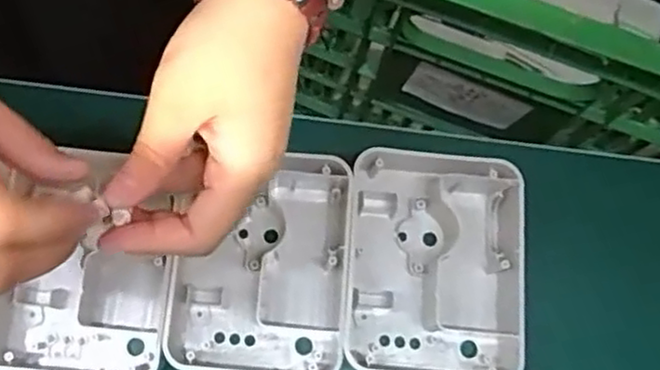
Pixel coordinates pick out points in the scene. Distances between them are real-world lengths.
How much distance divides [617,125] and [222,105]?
0.338 metres

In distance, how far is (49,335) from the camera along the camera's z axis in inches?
16.13

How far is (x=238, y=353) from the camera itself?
0.419 m

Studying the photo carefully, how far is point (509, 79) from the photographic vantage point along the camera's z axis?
0.492 metres

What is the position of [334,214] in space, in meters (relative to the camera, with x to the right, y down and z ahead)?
(0.002, 0.018, 0.434)

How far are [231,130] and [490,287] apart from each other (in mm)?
238

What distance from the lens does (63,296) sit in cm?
41.3

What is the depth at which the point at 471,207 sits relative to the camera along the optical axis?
0.452 m

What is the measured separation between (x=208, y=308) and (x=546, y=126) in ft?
0.988

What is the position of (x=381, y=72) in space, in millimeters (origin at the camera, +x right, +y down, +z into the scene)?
(39, -88, 557)

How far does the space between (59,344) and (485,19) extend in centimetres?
31.8

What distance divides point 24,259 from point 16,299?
0.186 meters

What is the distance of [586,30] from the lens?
0.408 metres

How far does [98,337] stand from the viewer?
1.351ft

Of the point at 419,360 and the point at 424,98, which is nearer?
the point at 419,360

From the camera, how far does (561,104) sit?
498 mm

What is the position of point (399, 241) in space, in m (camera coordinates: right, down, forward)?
(0.041, 0.034, 0.439)

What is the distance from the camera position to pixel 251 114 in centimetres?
26.0

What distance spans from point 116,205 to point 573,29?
0.907ft
